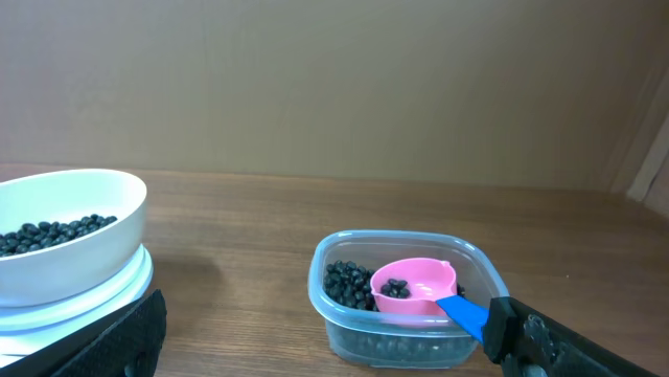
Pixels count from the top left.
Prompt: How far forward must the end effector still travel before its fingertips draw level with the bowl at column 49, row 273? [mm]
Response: approximately 133 millimetres

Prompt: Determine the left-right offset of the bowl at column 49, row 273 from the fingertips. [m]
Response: left 0.216 metres

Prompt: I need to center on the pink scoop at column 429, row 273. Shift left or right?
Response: right

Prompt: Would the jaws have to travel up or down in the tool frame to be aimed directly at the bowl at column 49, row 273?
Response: down

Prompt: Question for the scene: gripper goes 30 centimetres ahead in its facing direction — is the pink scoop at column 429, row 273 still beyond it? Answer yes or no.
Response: no

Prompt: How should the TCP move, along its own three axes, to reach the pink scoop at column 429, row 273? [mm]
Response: right 92 millimetres / down 137 millimetres / forward 188 millimetres

